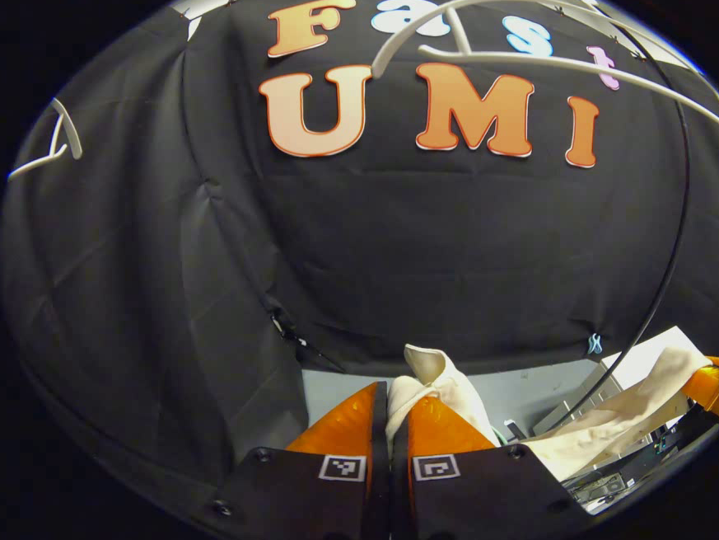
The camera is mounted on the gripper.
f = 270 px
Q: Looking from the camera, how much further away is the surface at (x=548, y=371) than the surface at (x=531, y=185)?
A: Roughly 12.0 inches farther from the camera.
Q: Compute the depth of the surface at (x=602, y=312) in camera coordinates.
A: Roughly 29.9 inches.
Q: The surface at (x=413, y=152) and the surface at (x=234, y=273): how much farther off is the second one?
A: Looks like 6.7 inches.
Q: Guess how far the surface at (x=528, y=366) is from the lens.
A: Roughly 37.9 inches from the viewpoint.
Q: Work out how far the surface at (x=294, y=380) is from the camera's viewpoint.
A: Close to 38.3 inches.
